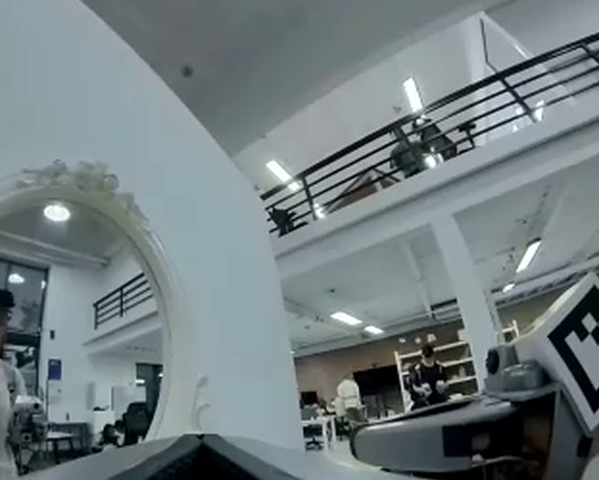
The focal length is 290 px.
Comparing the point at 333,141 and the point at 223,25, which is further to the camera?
the point at 333,141

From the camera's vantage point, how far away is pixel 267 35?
372.2 centimetres

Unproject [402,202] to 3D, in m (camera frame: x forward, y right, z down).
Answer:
(2.961, 0.999, -0.369)

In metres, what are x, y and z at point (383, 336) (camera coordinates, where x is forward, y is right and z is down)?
(5.887, 1.757, 1.892)

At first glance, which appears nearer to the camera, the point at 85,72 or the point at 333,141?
the point at 85,72

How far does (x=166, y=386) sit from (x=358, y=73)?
477.5cm

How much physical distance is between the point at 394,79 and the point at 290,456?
513.0 cm

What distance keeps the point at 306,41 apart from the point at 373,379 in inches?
232.87

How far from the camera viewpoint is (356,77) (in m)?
4.276

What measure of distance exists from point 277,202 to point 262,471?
3737 millimetres

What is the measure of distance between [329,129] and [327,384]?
15.605ft

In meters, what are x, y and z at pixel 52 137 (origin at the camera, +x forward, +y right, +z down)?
(0.450, -0.484, -0.242)

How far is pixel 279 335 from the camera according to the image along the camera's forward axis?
1054 mm

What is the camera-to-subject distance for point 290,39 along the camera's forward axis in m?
3.815

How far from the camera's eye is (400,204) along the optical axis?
2980mm

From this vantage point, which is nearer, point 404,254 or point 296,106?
point 404,254

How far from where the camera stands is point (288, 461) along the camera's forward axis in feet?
0.251

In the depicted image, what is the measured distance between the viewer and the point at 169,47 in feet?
11.328

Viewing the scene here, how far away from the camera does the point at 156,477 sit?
0.058m

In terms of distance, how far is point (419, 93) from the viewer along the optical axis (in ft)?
14.779

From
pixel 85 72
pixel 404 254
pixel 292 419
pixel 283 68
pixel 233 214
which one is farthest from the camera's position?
pixel 283 68

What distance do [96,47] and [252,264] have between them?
0.957 meters

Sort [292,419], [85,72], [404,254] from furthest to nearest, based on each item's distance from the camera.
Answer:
1. [404,254]
2. [292,419]
3. [85,72]
